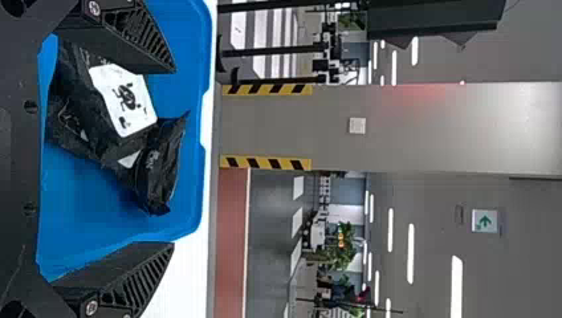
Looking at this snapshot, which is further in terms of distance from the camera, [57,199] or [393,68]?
[393,68]

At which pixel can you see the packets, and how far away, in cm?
(125, 105), 27.6 cm

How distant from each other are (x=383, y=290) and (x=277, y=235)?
14.433 feet

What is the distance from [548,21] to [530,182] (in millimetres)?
1307

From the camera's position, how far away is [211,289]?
93.30 inches

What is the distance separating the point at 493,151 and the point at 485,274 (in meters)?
1.812

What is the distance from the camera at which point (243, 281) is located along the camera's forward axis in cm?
305.5

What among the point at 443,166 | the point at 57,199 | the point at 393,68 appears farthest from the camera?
the point at 393,68

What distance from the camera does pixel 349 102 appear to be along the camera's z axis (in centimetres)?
226.4

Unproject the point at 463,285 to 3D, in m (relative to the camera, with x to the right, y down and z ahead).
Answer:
(2.263, 1.599, 3.542)

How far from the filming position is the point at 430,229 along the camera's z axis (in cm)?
459.7

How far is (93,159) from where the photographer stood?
0.948 ft

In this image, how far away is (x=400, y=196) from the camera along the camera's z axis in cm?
617.9

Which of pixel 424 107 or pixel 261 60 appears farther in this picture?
pixel 261 60

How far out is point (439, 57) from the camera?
174.49 inches

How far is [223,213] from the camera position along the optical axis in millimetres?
3120

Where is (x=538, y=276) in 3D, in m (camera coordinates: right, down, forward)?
(2.091, 0.968, 2.317)

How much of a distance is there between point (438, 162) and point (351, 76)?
20.535 ft
